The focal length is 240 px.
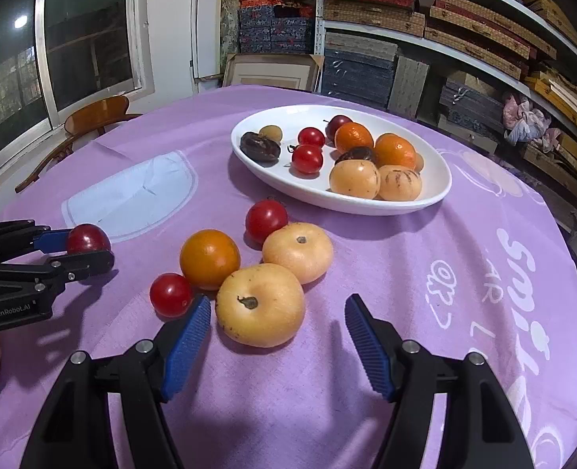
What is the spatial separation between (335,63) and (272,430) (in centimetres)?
146.6

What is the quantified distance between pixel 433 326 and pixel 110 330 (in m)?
0.220

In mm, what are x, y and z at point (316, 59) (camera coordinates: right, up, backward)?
(161, 939, -1051)

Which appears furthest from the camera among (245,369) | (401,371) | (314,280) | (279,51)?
(279,51)

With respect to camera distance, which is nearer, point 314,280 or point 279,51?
point 314,280

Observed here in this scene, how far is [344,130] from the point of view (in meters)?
0.247

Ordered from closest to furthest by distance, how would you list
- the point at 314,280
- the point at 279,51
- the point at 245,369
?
1. the point at 245,369
2. the point at 314,280
3. the point at 279,51

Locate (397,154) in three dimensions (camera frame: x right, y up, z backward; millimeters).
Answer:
(110, 80, -217)

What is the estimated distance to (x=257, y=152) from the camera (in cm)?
22.7

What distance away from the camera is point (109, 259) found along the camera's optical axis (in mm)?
139

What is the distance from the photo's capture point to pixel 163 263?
16.6cm

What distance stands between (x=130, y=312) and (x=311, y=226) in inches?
5.42

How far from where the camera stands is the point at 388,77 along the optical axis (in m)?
1.002

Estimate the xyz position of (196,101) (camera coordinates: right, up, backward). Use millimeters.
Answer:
(-225, 334, -511)

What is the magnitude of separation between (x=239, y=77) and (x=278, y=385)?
1614 mm

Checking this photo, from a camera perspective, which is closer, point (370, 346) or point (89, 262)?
point (370, 346)

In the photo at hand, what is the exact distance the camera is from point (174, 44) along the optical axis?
96.2cm

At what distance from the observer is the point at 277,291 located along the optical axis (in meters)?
0.115

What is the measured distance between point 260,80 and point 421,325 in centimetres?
149.1

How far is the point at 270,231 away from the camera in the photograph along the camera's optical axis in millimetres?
166

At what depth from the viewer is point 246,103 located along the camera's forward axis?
474 millimetres

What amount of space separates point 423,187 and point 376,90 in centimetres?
115.5

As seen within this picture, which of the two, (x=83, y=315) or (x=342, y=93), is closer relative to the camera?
(x=83, y=315)
